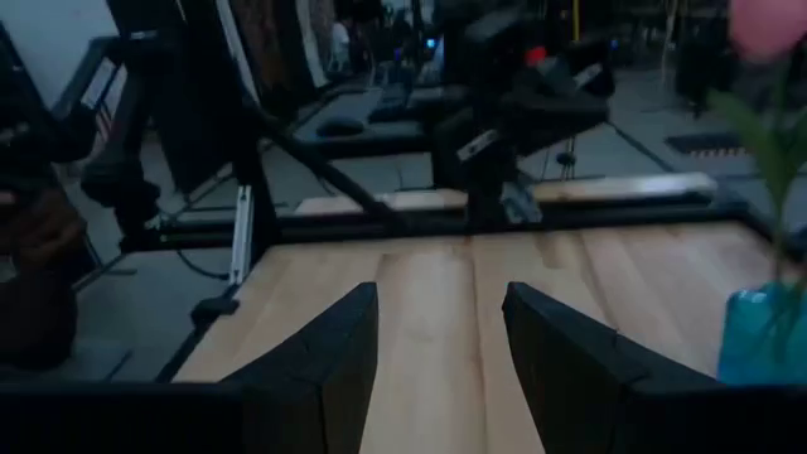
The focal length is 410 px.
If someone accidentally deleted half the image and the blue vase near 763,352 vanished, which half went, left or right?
Right.
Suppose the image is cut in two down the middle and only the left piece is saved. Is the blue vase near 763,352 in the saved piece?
No.
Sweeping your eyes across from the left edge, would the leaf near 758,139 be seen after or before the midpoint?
After.
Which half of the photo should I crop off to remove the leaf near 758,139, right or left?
Right.
